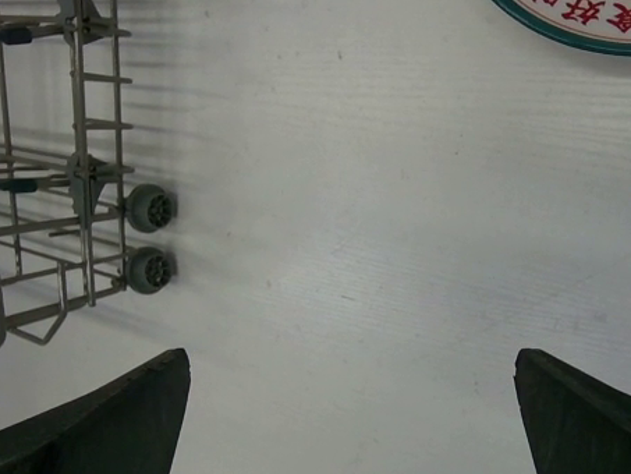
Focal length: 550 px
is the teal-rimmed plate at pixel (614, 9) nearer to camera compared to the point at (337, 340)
Yes
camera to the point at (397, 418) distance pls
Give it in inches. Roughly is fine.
14in
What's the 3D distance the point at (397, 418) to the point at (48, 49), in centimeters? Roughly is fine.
40cm
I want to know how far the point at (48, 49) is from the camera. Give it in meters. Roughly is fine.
0.47m
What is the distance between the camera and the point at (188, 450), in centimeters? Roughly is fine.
45cm
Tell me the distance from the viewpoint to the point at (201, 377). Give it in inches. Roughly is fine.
17in
